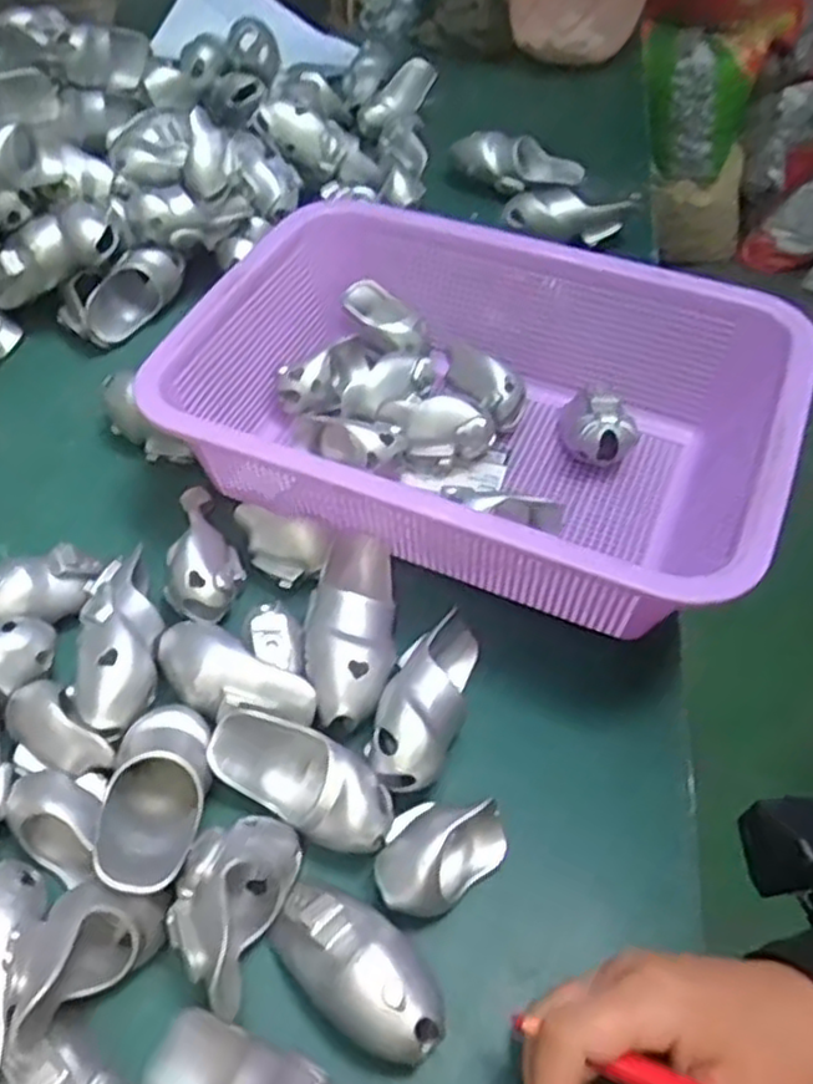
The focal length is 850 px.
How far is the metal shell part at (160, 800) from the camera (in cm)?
34.2
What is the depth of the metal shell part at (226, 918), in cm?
31.0
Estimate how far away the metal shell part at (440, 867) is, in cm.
34.0
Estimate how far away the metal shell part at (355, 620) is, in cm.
39.8
